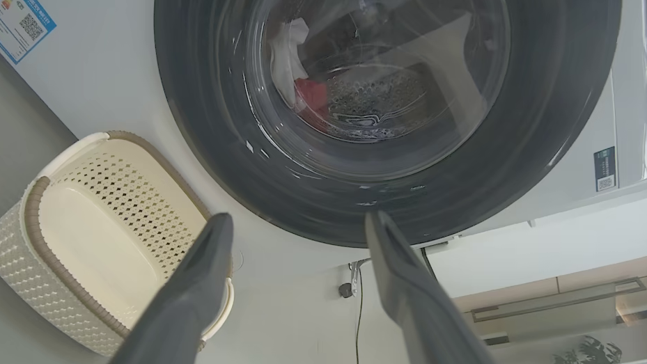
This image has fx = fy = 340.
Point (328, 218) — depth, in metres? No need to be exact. 0.47 metres.
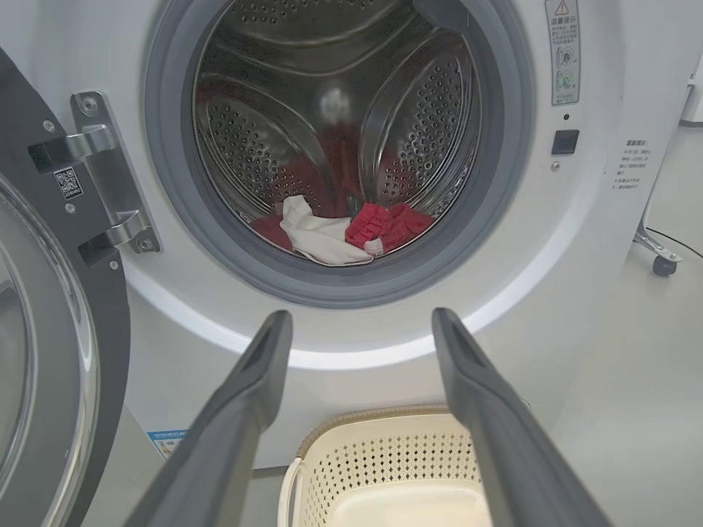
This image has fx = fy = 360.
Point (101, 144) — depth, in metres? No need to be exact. 0.28 metres.
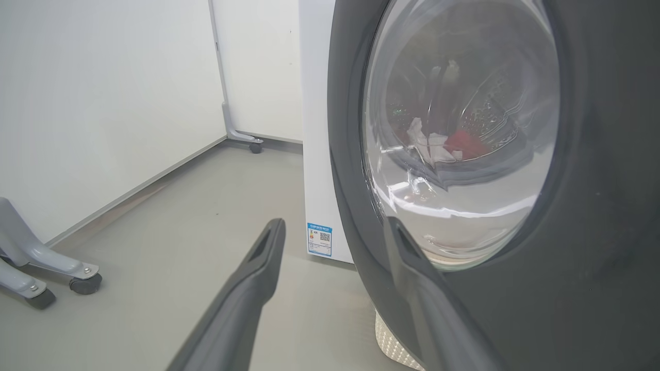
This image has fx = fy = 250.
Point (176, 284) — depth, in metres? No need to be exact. 0.49 metres.
